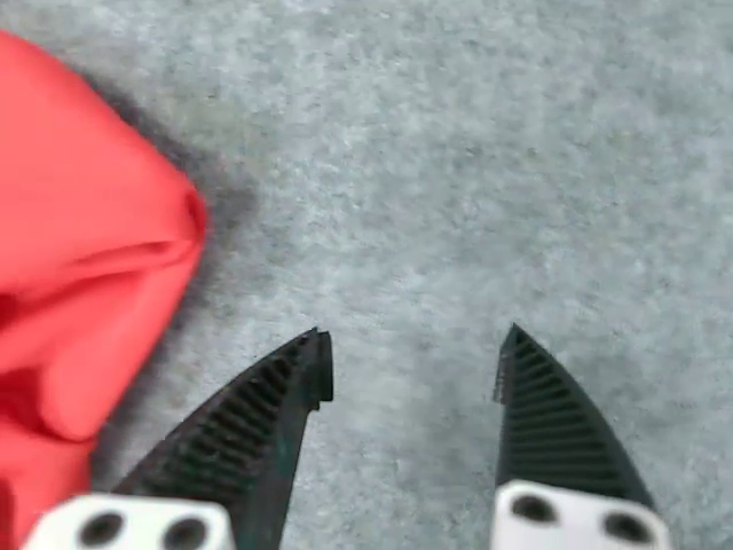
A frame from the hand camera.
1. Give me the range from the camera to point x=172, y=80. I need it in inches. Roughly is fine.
7 in
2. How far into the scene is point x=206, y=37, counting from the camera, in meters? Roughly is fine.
0.17 m
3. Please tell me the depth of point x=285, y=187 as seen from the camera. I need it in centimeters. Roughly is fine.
18 cm
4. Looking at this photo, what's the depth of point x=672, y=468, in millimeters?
201 mm
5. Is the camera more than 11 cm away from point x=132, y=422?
yes
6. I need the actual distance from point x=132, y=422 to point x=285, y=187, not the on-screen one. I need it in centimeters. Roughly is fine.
10 cm
